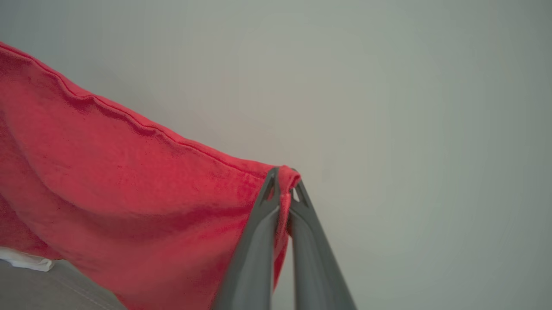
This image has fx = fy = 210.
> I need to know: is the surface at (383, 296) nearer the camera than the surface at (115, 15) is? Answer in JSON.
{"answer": false}
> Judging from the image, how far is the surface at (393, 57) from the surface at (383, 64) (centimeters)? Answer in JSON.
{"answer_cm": 1.6}
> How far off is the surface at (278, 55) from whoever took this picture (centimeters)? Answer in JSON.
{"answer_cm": 30.9}
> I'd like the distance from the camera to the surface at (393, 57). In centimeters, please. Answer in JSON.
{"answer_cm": 29.5}
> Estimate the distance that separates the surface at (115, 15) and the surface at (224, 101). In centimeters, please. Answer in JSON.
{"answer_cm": 17.1}
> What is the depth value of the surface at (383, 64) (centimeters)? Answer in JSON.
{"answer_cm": 29.9}
